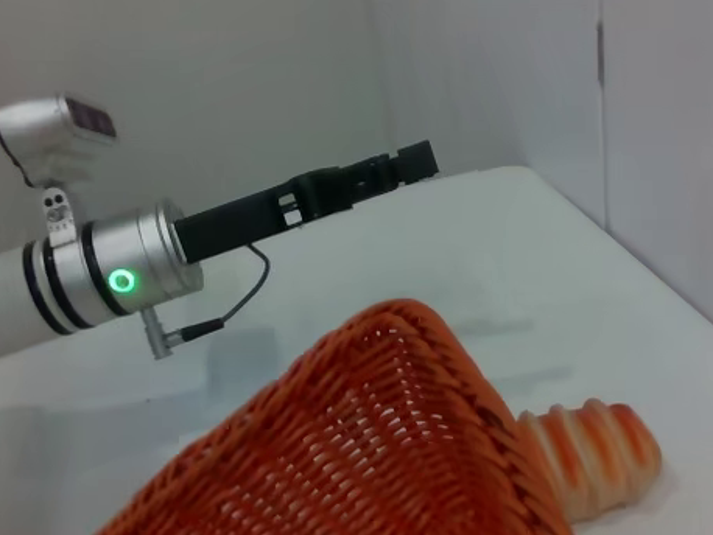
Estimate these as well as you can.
Measured from the camera, the spot at pixel <653, 140> is 0.622 metres away.
Between the spot at pixel <698, 482> and the spot at pixel <687, 221>, the object deeper in the scene is the spot at pixel <687, 221>.
Comparing the spot at pixel <551, 279> with the spot at pixel <693, 504>, the nearer to the camera is the spot at pixel <693, 504>.
By my estimate, the spot at pixel <469, 216> is 0.795 metres from the camera.
From the viewpoint of this photo, the spot at pixel <105, 493> is 0.554 metres away.
The Euclidean distance from the spot at pixel <698, 482> to the spot at pixel <687, 221> measures 0.196 metres.
The spot at pixel <551, 279> and the spot at pixel <693, 504> are 0.245 metres apart.
